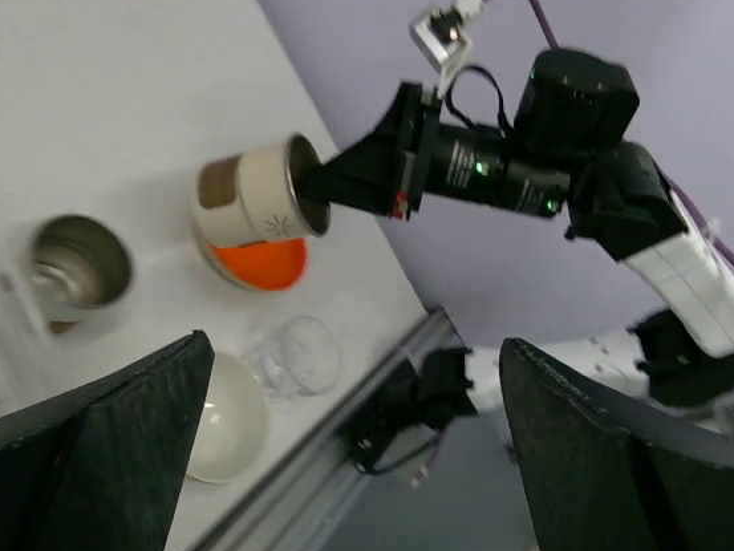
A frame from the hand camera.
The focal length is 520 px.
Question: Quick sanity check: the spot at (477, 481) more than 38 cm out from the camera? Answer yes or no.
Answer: yes

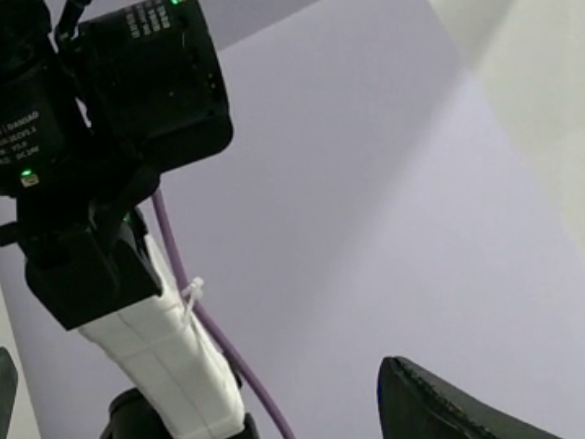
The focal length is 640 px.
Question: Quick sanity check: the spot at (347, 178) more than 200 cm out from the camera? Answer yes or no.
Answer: no

